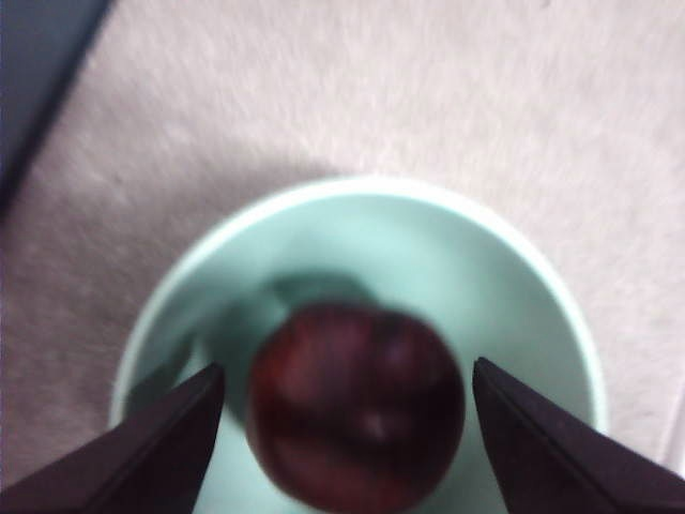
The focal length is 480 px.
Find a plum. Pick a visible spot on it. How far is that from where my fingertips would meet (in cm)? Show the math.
Where the fingertips would meet: pixel (354, 374), depth ~ 12.3 cm
Plum: pixel (359, 402), depth ~ 11.7 cm
Ahead = object depth - fingertip depth = 11.7 - 12.3 = -0.6 cm
Right of the fingertips ~ 0.1 cm
Down from the fingertips ~ 0.5 cm
Total distance = sqrt(ahead**2 + right**2 + down**2) = sqrt((-0.6)**2 + 0.1**2 + 0.5**2) = 0.8 cm
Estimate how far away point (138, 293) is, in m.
0.17
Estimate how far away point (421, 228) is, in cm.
14.3
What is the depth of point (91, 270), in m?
0.17
